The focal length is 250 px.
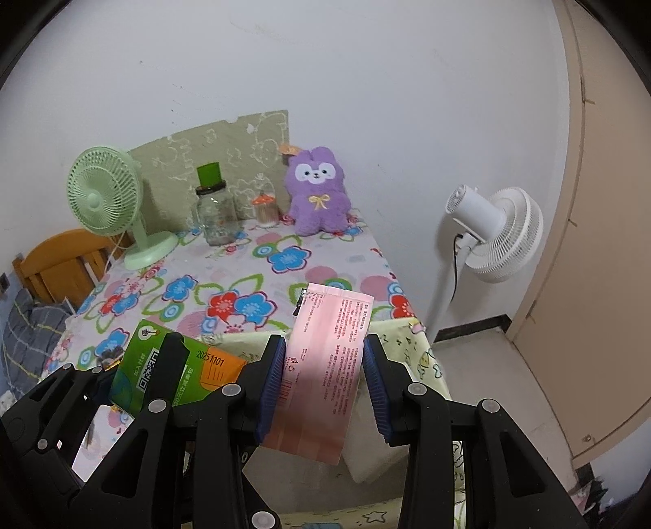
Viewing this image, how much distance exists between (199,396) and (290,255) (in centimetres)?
40.8

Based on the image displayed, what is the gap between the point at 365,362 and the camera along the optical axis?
4.31 inches

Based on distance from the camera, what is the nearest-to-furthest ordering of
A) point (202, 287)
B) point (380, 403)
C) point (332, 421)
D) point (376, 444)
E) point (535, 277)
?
point (380, 403) → point (332, 421) → point (376, 444) → point (202, 287) → point (535, 277)

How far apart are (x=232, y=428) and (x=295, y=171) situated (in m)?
0.560

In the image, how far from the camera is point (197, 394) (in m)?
0.094

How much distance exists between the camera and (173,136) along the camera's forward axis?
49.6 centimetres

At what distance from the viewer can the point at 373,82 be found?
480mm

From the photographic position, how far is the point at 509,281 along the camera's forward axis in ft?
3.102

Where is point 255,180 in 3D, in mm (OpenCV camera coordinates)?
(-179, -260, 611)

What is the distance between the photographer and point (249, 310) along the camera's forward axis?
36.9cm

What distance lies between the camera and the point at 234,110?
19.34 inches

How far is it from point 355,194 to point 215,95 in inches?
18.46

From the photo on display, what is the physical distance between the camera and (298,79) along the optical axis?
46.5 centimetres

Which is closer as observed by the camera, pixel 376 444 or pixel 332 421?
pixel 332 421

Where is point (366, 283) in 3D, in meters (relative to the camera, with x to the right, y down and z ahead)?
(0.070, 0.006, 0.406)

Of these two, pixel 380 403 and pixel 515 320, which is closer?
pixel 380 403

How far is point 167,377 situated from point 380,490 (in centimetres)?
19.0

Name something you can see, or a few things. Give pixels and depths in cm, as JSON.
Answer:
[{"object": "pink tissue pack", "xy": [330, 366], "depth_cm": 11.3}, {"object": "white floor fan", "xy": [492, 232], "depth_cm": 54.2}]
